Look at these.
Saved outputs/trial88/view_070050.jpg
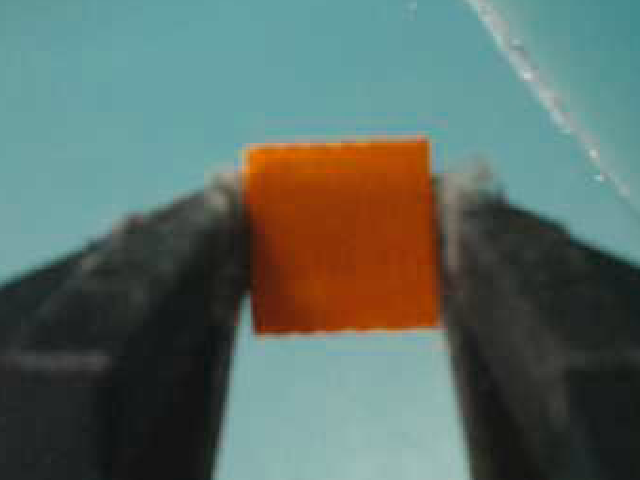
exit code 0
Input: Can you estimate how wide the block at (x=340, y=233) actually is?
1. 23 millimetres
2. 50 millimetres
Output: 1
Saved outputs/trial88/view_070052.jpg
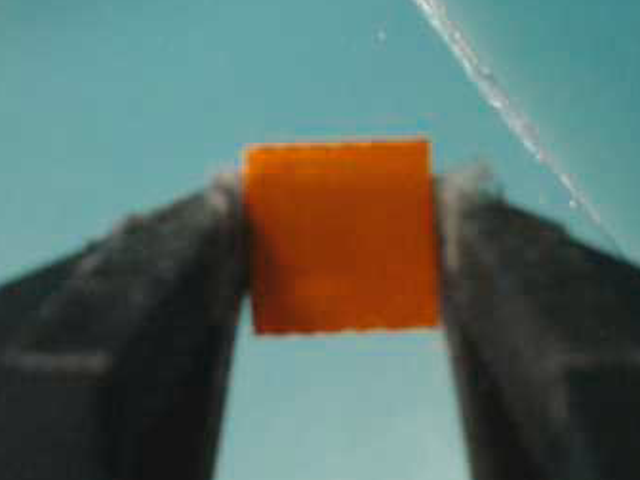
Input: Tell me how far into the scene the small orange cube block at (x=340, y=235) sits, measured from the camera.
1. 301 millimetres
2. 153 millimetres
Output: 2
